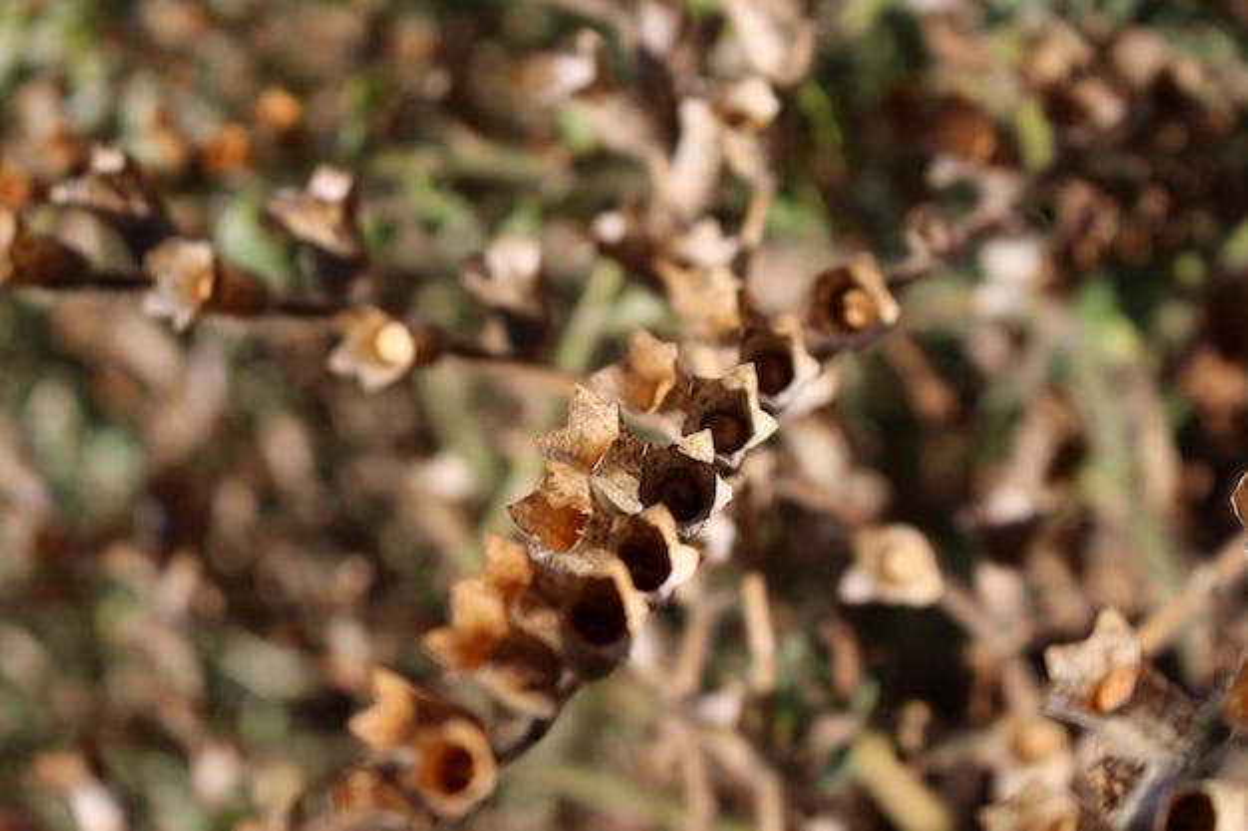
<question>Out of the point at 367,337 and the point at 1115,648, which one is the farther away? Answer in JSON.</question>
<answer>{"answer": "point at 367,337"}</answer>
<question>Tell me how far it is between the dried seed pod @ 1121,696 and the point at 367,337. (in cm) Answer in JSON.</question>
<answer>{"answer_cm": 12.0}</answer>
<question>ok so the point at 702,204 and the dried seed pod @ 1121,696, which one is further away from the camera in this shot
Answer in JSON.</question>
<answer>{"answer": "point at 702,204"}</answer>
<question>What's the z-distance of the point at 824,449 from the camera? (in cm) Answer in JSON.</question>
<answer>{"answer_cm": 36.4}</answer>
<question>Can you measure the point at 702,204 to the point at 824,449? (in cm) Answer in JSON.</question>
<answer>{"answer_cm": 4.6}</answer>
